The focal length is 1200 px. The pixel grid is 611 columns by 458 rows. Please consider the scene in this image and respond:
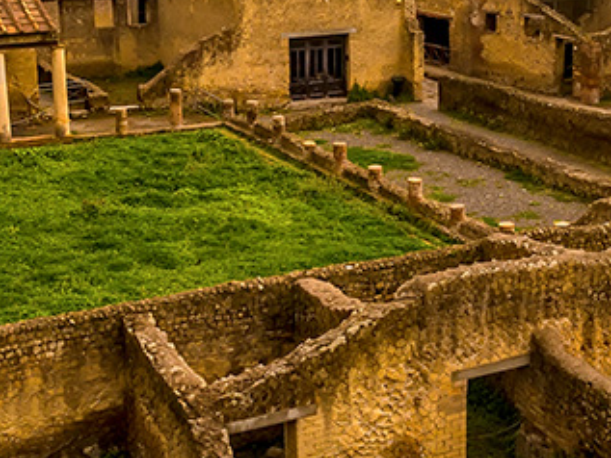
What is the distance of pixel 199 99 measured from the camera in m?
28.8

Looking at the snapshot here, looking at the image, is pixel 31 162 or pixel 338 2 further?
pixel 338 2

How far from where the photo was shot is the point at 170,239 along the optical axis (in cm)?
1856

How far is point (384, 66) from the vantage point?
3118 cm

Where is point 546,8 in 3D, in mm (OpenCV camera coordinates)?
(6731, -6163, 32714)

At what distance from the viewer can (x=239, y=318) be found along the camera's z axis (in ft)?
47.6

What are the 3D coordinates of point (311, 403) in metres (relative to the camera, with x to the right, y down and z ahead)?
(0.07, 1.76, 12.33)

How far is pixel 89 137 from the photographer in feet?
82.6

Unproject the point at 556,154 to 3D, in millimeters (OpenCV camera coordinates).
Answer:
(5383, -1585, 25334)

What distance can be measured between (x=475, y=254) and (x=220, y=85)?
14.1 meters

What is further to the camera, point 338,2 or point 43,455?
point 338,2

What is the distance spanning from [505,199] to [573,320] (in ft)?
26.4

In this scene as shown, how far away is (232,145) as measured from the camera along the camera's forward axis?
80.7ft

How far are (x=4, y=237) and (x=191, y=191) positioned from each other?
12.5 ft

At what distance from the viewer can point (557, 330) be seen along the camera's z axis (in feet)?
44.4

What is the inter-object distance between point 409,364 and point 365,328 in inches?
29.2

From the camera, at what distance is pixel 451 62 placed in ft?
120

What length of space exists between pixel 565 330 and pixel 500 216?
698 centimetres

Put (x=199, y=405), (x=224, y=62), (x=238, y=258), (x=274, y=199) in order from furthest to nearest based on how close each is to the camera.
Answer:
(x=224, y=62)
(x=274, y=199)
(x=238, y=258)
(x=199, y=405)

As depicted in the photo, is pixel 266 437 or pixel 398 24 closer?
pixel 266 437

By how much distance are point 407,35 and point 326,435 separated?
20158 millimetres

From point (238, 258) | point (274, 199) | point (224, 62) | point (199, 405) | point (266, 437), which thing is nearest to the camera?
point (199, 405)

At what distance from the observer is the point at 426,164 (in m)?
24.3
